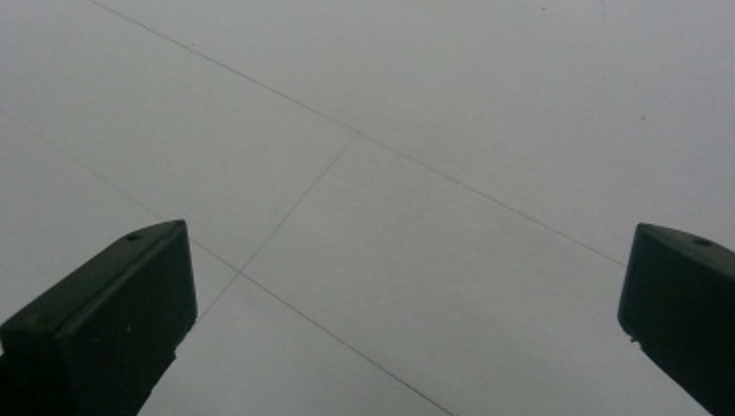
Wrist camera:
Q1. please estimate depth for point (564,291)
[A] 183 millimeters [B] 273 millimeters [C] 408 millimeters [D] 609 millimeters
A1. A

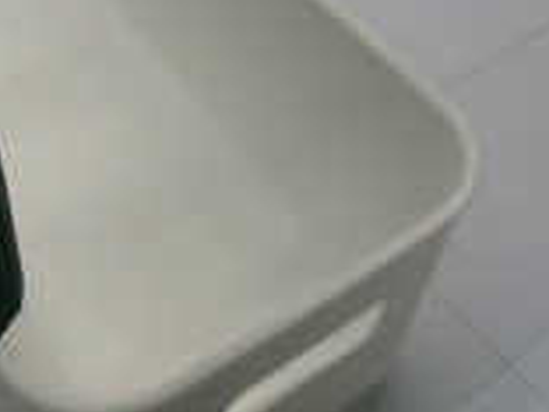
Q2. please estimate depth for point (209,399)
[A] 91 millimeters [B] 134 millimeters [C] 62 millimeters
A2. B

